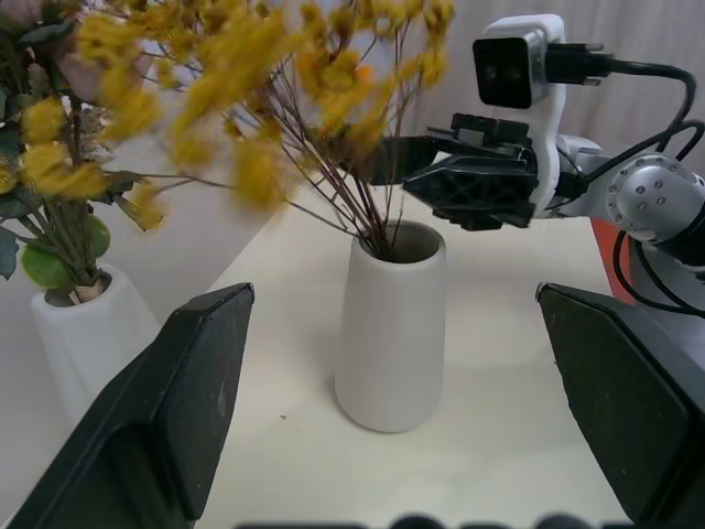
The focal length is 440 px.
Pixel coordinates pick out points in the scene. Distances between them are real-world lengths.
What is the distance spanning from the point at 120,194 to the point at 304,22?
0.541ft

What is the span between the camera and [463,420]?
1.035ft

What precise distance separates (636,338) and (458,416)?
270mm

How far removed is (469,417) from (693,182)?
222 millimetres

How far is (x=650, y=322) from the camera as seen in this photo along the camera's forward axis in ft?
0.242

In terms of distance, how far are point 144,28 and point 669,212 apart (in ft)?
1.058

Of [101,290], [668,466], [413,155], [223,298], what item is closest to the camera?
[668,466]

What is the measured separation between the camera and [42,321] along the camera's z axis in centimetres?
20.6

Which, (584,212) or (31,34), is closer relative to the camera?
(31,34)

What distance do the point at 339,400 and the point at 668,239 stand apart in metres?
0.262

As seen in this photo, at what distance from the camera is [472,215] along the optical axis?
235 mm

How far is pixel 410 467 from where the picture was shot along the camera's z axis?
289mm

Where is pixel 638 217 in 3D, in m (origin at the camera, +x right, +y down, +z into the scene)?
(0.196, -0.034, 0.295)

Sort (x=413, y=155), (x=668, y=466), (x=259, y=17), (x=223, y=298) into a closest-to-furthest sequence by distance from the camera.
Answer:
(x=668, y=466) → (x=223, y=298) → (x=259, y=17) → (x=413, y=155)

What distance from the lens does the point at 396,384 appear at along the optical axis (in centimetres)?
28.0

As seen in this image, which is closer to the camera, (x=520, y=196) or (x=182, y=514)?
(x=182, y=514)

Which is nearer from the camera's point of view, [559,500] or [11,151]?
[11,151]

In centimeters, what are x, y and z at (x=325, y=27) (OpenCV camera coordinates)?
(-1.0, -8.4, 15.0)

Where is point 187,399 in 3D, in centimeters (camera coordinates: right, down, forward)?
(-2.5, 2.0, 6.6)

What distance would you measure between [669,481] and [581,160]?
0.263 metres

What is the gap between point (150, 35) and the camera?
0.151 meters

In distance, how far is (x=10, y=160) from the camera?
0.176 meters

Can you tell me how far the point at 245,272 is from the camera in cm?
46.2
